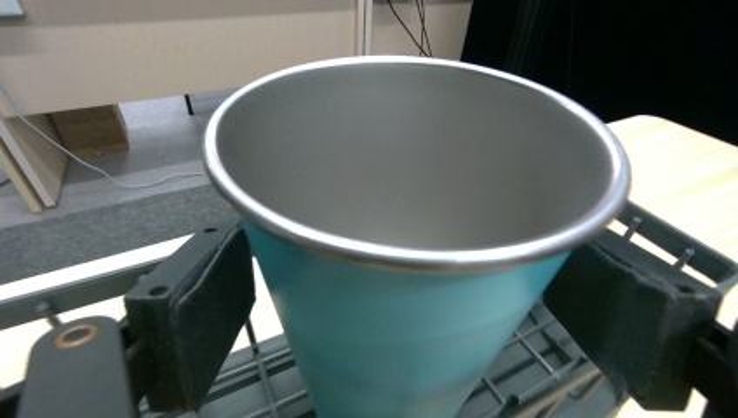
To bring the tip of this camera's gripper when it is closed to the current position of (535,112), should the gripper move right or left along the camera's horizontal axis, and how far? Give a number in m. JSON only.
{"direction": "right", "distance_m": 0.029}

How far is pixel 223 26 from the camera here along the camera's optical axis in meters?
1.22

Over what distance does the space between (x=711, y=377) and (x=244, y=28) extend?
4.648 feet

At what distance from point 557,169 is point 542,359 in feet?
0.41

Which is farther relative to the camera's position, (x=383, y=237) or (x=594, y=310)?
(x=383, y=237)

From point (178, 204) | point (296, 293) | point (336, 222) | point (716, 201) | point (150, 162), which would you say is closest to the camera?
point (296, 293)

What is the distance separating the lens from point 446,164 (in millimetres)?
117

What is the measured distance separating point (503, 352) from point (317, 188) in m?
0.13

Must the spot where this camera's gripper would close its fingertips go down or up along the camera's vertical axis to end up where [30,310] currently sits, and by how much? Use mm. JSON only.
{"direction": "down", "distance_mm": 23}

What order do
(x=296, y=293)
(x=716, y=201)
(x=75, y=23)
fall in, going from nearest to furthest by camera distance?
(x=296, y=293) → (x=716, y=201) → (x=75, y=23)

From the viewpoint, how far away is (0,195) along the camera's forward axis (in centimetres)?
136.5

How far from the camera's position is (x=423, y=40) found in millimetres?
1464

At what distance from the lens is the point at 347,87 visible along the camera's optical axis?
0.10m

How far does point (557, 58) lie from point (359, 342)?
1388 mm

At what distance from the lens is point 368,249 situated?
0.154ft

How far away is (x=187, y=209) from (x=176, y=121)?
76.4 cm

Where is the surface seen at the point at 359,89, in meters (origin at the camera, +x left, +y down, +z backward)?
(0.003, -0.034, -0.107)

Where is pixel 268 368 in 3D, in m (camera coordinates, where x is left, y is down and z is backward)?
(0.044, 0.069, -0.164)

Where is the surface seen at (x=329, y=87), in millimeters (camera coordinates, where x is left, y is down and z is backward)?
(11, -33, -102)

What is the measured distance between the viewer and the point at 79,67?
1.13 metres

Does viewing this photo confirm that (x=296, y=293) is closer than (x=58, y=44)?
Yes

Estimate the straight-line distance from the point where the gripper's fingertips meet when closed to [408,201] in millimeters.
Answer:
21

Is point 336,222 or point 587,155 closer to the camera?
point 587,155

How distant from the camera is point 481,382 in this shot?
6.89 inches

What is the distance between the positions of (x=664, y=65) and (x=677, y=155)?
739 millimetres

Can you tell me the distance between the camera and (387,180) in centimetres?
12.8

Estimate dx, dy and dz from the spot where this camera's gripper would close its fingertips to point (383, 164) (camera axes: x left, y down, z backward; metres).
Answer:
(0.005, -0.022, -0.011)
